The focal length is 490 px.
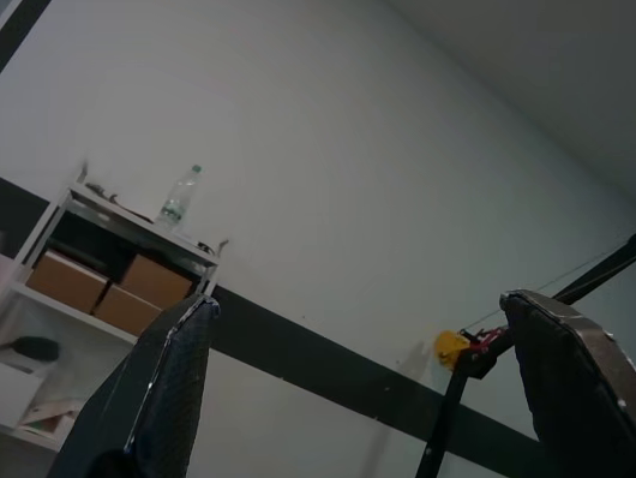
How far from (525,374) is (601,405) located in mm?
28

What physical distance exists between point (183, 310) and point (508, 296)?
0.238ft

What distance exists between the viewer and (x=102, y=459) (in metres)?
0.06

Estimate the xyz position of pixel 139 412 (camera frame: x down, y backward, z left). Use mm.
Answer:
(25, -70, 26)

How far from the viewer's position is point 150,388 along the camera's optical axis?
7.4 cm

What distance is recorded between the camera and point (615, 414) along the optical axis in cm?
7.1

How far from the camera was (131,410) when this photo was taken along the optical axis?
0.232 feet

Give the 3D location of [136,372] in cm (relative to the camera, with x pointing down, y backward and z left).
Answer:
(2.1, -7.7, 2.9)

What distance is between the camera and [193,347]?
0.308ft

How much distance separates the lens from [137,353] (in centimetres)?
8.2

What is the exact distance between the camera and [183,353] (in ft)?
0.29

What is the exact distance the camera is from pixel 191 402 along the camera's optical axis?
0.297ft

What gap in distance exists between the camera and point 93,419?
69 millimetres

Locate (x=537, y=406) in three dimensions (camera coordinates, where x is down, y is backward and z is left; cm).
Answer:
(3.2, -9.5, -4.2)
